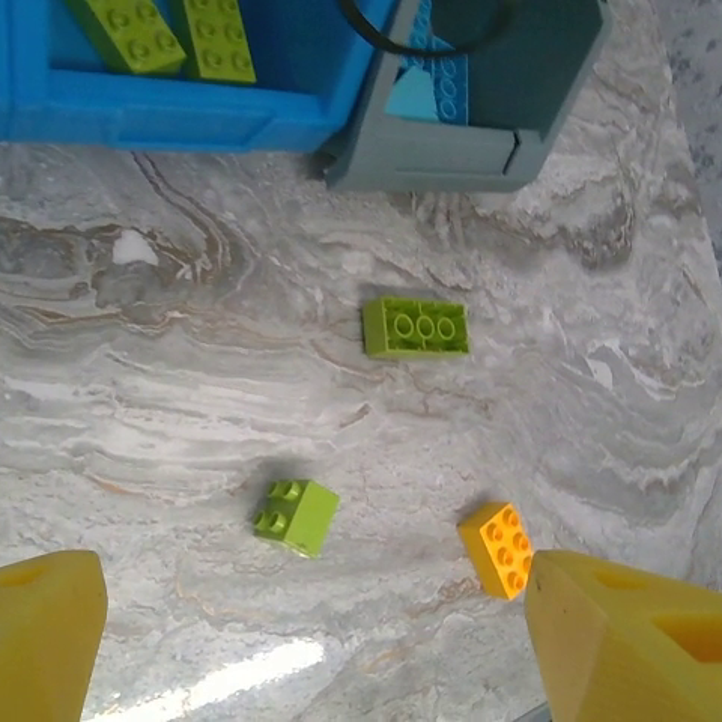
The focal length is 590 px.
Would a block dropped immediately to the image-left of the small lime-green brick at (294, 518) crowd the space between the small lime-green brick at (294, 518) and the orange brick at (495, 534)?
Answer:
No.
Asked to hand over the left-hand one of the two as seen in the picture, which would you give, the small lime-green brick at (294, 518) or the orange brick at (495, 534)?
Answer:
The small lime-green brick.
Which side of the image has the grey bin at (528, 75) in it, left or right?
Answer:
Right.
